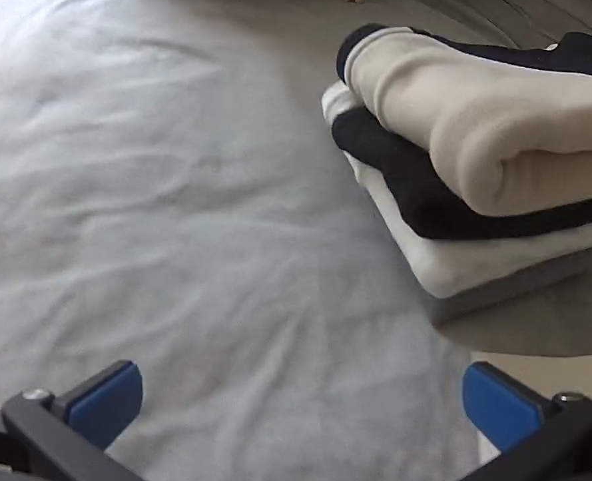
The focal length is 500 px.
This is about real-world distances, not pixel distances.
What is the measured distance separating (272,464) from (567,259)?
0.226 meters

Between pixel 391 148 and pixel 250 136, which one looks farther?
pixel 250 136

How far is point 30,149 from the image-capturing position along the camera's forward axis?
395 mm

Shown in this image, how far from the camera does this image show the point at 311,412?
9.93 inches

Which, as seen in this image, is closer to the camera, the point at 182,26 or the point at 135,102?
the point at 135,102

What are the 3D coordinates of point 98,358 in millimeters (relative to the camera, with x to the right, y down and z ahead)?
(-115, 68, 268)

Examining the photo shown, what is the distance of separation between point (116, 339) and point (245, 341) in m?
0.077

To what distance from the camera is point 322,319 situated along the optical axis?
0.973 feet

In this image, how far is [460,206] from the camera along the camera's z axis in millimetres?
247

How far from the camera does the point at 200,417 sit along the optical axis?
0.811 ft

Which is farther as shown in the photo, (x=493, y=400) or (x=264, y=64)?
(x=264, y=64)

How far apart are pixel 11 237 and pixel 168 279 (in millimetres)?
132

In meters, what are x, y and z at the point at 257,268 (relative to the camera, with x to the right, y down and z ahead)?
(-0.025, 0.018, 0.321)

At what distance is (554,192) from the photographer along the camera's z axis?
23.1 centimetres

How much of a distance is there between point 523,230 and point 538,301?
0.073 metres

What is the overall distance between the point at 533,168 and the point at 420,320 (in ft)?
0.400

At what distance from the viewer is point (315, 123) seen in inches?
16.97

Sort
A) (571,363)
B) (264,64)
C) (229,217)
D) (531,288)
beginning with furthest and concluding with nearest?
(264,64), (229,217), (531,288), (571,363)

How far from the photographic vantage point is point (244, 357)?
0.275 m

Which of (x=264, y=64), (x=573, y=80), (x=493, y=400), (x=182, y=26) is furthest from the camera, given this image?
(x=182, y=26)

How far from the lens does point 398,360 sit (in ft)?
0.914

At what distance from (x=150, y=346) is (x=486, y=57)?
0.912 feet

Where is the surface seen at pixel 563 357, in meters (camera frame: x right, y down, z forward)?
(0.164, 0.071, 0.268)
